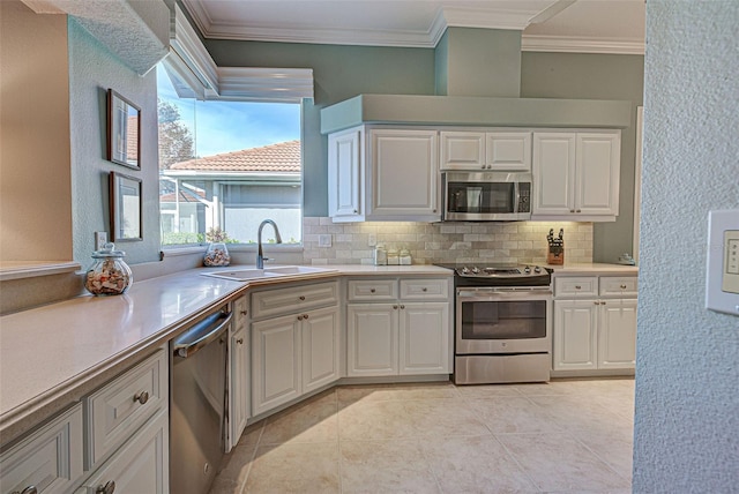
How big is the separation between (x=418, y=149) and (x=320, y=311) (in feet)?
5.01

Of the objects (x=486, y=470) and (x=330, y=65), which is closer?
(x=486, y=470)

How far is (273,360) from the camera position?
250cm

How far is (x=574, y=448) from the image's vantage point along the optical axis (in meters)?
2.25

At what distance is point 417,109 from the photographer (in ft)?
10.4

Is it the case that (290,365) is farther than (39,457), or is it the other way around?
(290,365)

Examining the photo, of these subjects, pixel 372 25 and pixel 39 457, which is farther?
pixel 372 25

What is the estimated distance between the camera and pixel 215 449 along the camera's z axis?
5.98 ft

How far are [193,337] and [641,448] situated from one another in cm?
142

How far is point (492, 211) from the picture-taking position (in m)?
3.34

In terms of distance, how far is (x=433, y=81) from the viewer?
370 centimetres

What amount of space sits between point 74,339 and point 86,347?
0.37 ft

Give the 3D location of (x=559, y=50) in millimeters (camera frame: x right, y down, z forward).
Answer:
(1821, -1887, 3803)

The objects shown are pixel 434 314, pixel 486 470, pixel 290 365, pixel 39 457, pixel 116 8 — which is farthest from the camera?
pixel 434 314

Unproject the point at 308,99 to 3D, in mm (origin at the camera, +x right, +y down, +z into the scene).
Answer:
(-547, -1329, 3580)

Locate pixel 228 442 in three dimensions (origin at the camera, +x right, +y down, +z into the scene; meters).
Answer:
(-0.72, 1.00, 2.03)

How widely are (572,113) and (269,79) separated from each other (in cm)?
259

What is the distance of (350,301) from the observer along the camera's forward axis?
3.04m

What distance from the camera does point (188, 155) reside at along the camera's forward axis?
3176 millimetres

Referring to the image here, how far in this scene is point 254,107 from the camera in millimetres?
3562

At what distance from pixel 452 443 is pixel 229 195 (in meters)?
2.63

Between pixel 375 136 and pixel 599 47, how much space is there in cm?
246

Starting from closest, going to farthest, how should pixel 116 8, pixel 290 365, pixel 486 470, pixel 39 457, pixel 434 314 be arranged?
pixel 39 457
pixel 116 8
pixel 486 470
pixel 290 365
pixel 434 314
